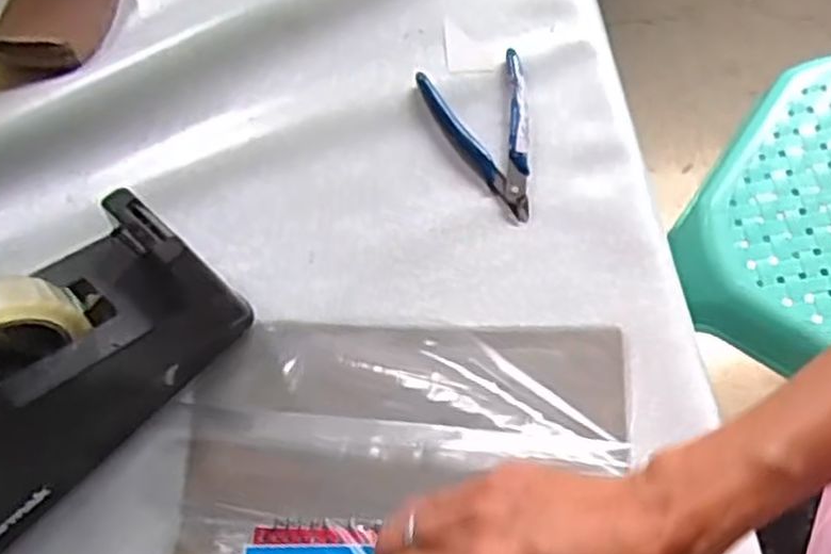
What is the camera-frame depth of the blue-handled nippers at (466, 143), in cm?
54.8
